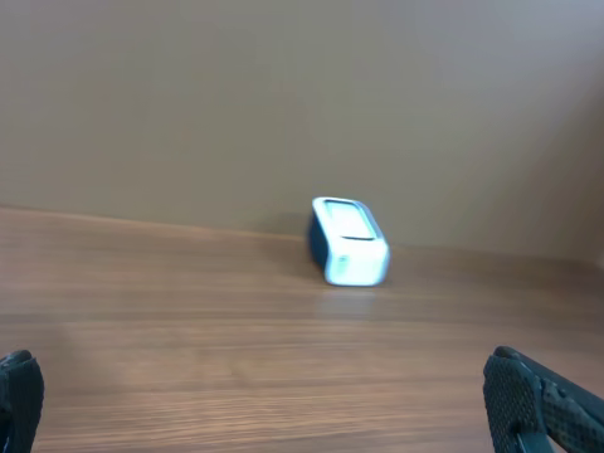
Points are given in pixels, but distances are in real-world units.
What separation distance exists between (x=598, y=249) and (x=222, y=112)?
0.937m

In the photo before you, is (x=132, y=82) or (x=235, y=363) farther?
(x=132, y=82)

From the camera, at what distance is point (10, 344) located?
0.333 m

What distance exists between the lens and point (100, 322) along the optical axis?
1.266 feet

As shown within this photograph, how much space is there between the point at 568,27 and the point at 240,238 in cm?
63.7

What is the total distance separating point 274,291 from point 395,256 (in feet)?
0.930

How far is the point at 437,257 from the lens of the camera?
766 mm

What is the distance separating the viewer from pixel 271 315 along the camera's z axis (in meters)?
0.473

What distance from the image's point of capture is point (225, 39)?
0.535m

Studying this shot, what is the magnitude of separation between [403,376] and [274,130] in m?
0.381

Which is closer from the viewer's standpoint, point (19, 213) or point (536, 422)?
point (536, 422)

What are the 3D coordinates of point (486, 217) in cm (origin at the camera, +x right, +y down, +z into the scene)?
(36.4, -1.9, 83.6)

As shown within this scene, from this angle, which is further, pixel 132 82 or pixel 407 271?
pixel 407 271

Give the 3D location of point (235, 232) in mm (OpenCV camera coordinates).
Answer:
(-106, 9, 647)

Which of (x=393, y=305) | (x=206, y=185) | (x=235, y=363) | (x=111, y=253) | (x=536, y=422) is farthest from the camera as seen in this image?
(x=206, y=185)

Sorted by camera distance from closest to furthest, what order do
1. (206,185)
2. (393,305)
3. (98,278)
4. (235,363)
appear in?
1. (235,363)
2. (98,278)
3. (393,305)
4. (206,185)

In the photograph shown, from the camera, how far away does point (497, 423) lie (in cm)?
9.3

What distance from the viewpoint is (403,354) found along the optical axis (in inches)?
18.47

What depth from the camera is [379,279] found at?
1.982ft

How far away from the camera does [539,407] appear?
3.16 inches

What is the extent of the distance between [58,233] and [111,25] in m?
0.270

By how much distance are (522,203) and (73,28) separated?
837 millimetres

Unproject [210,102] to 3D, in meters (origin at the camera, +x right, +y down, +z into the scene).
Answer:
(-0.129, -0.174, 0.566)
